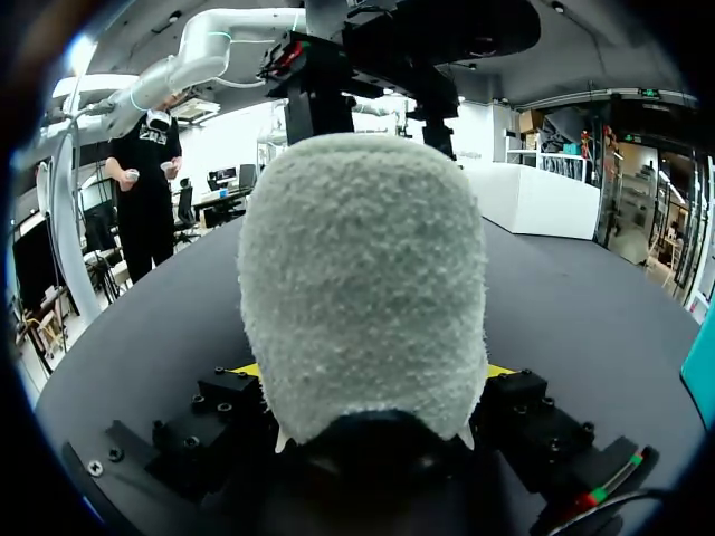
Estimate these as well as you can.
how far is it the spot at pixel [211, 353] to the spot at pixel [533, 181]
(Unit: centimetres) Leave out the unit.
55.0
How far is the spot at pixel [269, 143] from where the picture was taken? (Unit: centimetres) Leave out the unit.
158.8
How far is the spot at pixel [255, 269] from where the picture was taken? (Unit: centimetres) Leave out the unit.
5.3
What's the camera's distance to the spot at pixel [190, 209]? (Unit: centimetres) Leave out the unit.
283.0
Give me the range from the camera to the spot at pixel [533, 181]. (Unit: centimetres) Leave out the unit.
36.1
